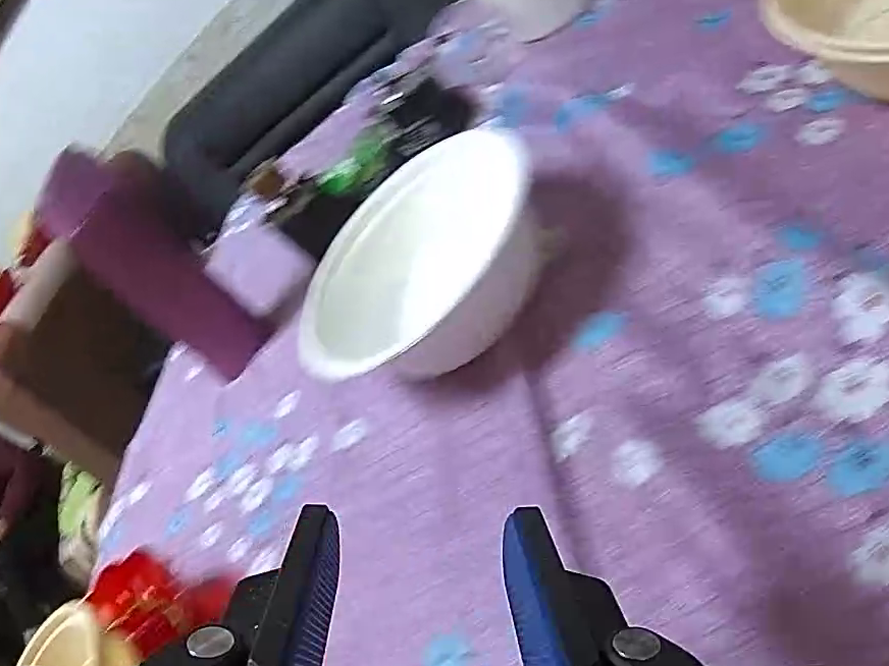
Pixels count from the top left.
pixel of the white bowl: (419, 262)
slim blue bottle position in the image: not in this picture
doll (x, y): can't see any doll
